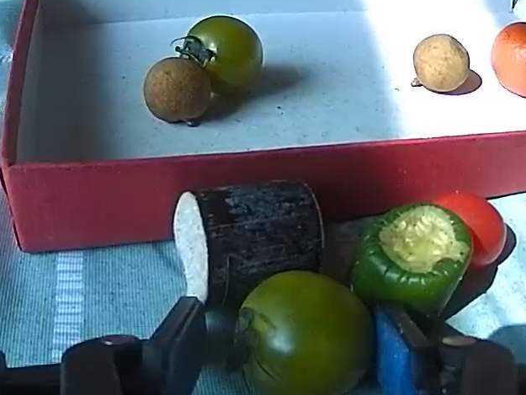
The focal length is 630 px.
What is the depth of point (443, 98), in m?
0.30
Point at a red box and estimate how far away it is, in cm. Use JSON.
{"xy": [365, 174], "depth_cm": 20.2}
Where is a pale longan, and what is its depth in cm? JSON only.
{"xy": [442, 63], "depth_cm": 28.9}
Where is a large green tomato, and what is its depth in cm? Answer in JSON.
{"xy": [310, 344], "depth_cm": 14.0}
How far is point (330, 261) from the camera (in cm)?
19.7
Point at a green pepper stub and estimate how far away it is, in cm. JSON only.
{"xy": [411, 255], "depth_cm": 16.7}
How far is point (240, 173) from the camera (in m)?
0.19
